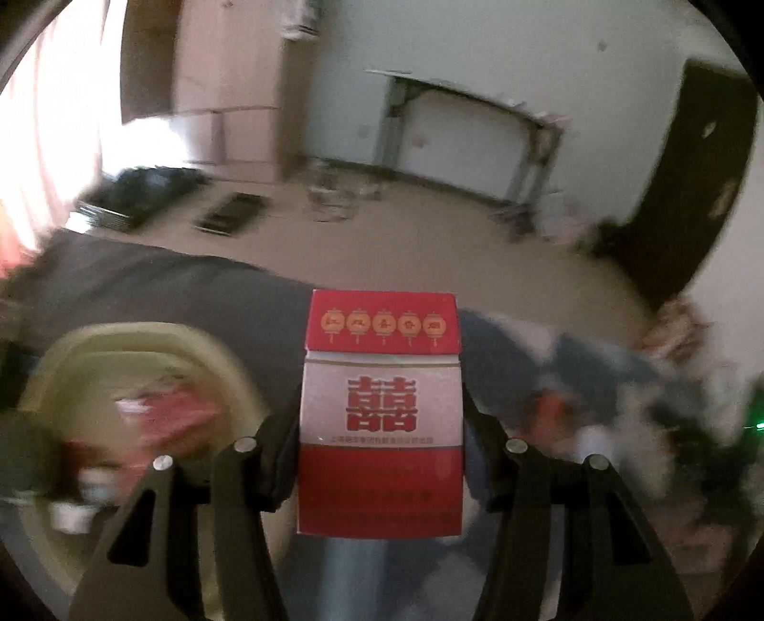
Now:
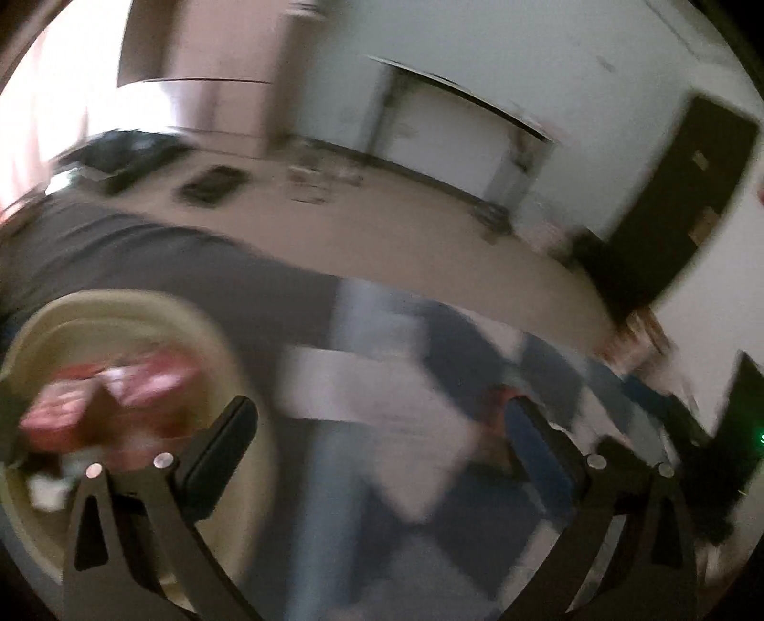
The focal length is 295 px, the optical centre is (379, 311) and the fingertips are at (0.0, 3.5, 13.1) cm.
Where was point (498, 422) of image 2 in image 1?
[537, 429]
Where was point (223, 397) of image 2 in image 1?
[247, 425]
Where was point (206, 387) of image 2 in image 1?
[228, 417]
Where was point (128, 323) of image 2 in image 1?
[146, 355]
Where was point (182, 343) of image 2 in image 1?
[201, 373]
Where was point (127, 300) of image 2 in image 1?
[145, 332]
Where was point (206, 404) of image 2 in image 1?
[231, 431]
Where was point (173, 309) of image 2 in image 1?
[190, 338]
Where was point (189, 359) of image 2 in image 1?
[209, 390]
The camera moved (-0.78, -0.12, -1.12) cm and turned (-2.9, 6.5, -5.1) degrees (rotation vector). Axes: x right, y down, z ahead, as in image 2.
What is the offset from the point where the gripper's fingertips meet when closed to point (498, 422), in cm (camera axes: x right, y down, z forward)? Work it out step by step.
Same point in image 1: (537, 429)
Lens distortion: too large to triangulate
Estimated depth ~ 25.3 cm
Right of the camera ~ 11.5 cm
Down from the camera ~ 10.7 cm
Offset = (right, down, depth) - fingertips = (11.5, 10.7, 25.3) - (0.0, 3.5, 13.1) = (11.5, 7.2, 12.2) cm
Between the fingers? no
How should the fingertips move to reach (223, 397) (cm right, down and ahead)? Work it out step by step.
Same point in image 1: (247, 425)
Lens distortion: too large to triangulate
Estimated depth ~ 18.7 cm
Right of the camera ~ -11.4 cm
Down from the camera ~ 6.3 cm
Offset = (right, down, depth) - fingertips = (-11.4, 6.3, 18.7) - (0.0, 3.5, 13.1) = (-11.4, 2.8, 5.6) cm
Between the fingers? no
